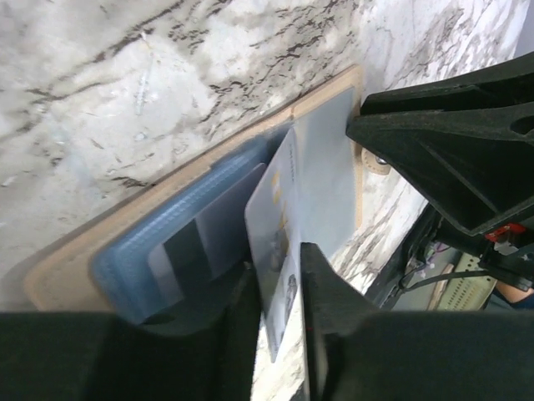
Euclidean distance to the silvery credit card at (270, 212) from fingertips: 1 inch
